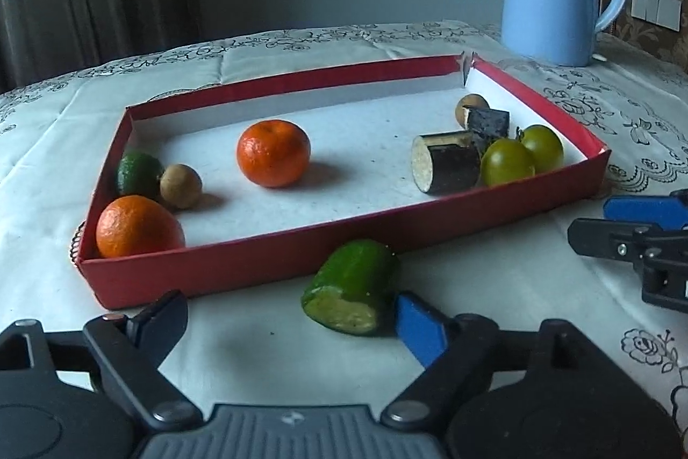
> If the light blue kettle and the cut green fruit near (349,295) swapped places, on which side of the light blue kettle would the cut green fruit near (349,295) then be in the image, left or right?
right
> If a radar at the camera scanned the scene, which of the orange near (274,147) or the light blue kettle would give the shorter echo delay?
the orange
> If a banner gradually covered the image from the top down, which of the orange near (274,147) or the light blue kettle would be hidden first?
the light blue kettle
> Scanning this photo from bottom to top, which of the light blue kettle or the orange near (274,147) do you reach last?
the light blue kettle
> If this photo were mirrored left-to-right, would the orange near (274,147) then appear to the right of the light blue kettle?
yes
